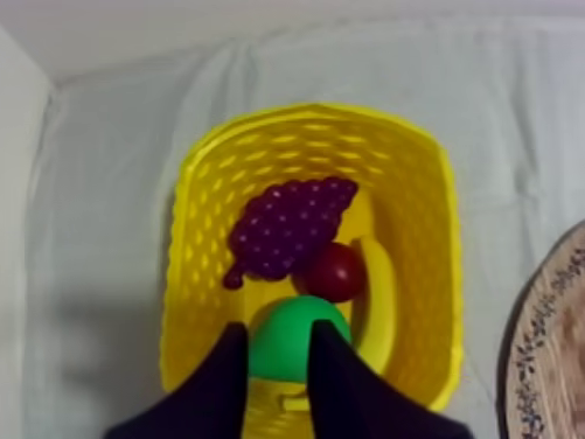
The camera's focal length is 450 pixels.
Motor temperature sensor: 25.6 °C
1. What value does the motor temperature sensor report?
25.6 °C
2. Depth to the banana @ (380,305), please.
33.4 centimetres.
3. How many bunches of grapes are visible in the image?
There is one bunch of grapes.
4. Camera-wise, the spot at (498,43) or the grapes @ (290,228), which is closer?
The grapes @ (290,228).
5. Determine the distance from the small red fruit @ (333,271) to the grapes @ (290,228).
5.0 centimetres.
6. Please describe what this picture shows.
The picture shows a yellow basket holding toy fruit, including purple grapes, a red fruit, a green fruit and a yellow banana, on a pale cloth with dark gripper fingers in the foreground.
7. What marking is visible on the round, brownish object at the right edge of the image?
A dark floral pattern around its rim
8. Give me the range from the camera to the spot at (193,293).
31.8 centimetres.
